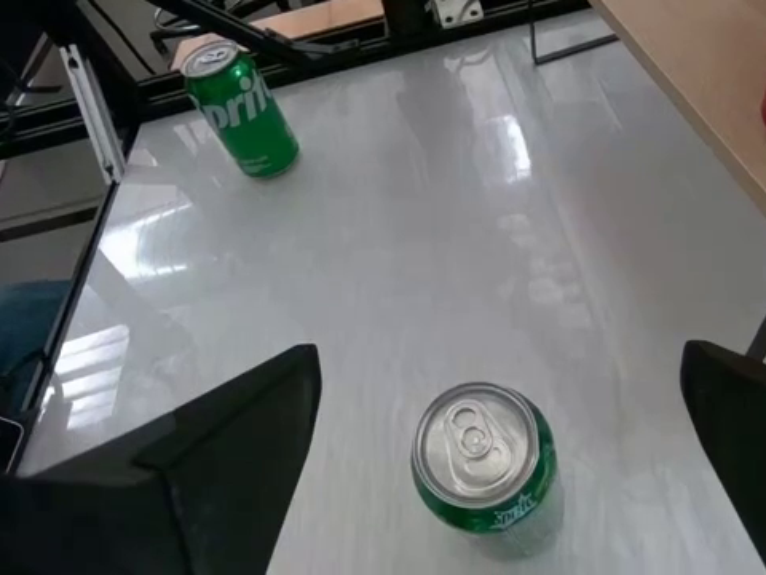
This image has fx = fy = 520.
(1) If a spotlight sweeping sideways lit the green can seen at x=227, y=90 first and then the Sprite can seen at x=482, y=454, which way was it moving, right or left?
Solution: Right
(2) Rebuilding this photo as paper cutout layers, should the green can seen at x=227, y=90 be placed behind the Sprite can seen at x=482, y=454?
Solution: Yes
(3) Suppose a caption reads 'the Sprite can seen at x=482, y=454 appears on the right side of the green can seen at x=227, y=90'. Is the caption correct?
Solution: Yes
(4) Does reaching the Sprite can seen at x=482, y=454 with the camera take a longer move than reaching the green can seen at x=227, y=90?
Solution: No
